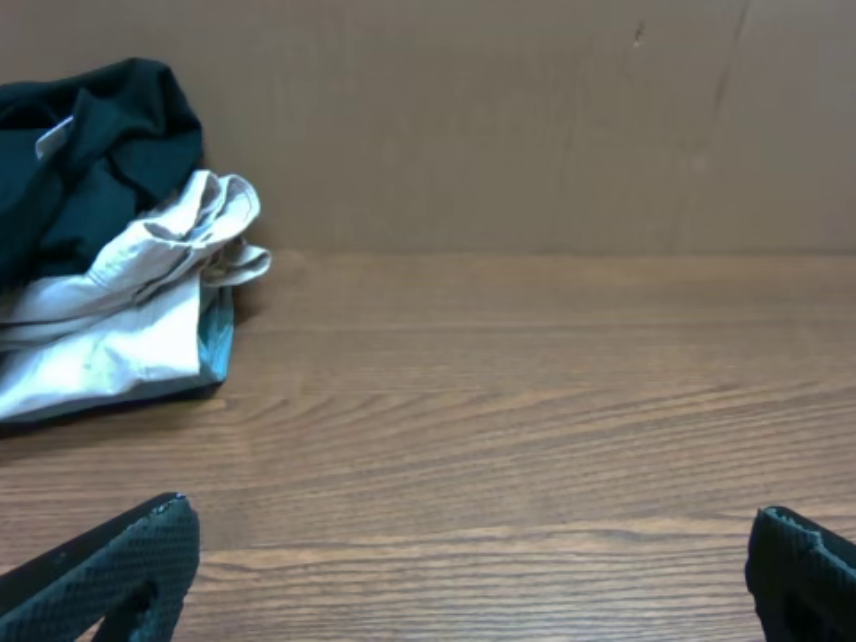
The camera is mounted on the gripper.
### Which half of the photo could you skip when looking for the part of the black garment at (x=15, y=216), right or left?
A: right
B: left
A

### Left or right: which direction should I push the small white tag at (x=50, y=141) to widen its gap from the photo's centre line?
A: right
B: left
B

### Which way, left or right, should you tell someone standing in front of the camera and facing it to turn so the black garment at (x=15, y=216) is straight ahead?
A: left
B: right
B

